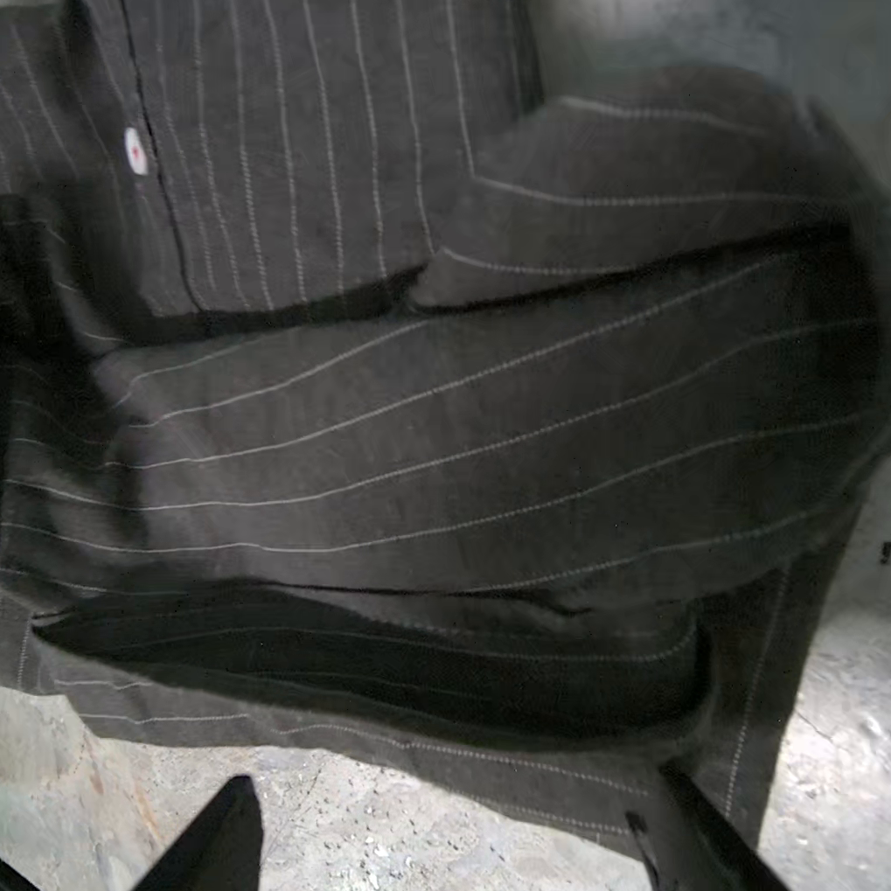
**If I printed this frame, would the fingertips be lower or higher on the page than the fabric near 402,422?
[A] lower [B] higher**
A

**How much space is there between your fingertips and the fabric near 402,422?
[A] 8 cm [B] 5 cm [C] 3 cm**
A

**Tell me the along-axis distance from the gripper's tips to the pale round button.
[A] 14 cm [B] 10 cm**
A

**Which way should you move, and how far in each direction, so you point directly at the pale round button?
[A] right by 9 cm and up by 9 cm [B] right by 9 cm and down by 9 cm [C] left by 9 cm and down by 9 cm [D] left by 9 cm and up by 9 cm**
D

